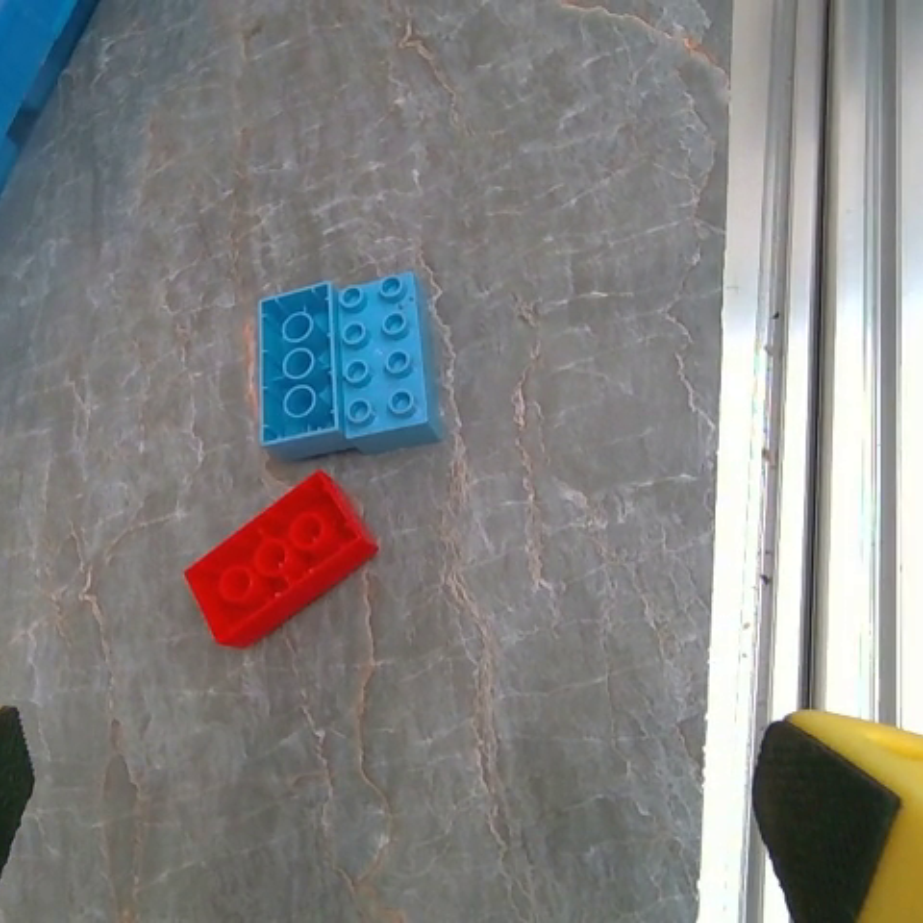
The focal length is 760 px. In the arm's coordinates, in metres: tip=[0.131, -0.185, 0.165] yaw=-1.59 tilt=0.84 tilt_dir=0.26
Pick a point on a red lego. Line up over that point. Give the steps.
Red lego: at (279, 558)
Going straight down, the gripper lands at: (556, 738)
Gap right in the image ≈ -0.091 m
Gap up in the image ≈ 0.062 m
Image right, in the arm's axes = (cos(yaw), sin(yaw)) = (cos(-1.59), sin(-1.59)) = (-0.019, -1.000)
Image up, in the arm's axes = (-sin(yaw), cos(yaw)) = (1.000, -0.019)
Move = gap right × image right + gap up × image up = -0.091 × (-0.019, -1.000) + 0.062 × (1.000, -0.019) = (0.064, 0.090) m
Goal = tip + move = (0.131, -0.185) + (0.064, 0.090) = (0.195, -0.095) m
Length of the move = √(0.064² + 0.090²) = 0.110 m
Lined up already (within 0.02 m)? 0.110 ≥ 0.02, so no
